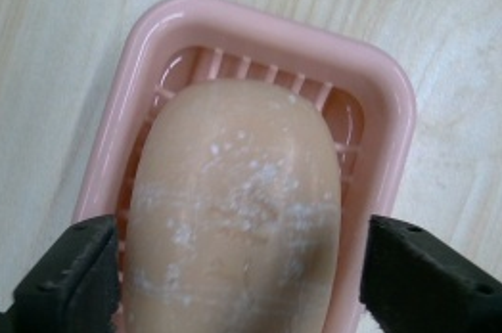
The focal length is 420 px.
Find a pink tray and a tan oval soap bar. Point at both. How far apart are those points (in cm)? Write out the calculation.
Pink tray: at (200, 39), depth ≈ 12.2 cm
Tan oval soap bar: at (234, 232), depth ≈ 10.4 cm
Gap in the image plane ≈ 5.7 cm
Depth gap = 12.2 - 10.4 = 1.8 cm
Straight-line distance = √(gap in the image plane² + depth gap²) = √(5.7² + 1.8²) = 6.0 cm
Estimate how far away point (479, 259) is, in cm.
15.1
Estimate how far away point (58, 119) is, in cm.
14.5
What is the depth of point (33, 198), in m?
0.15
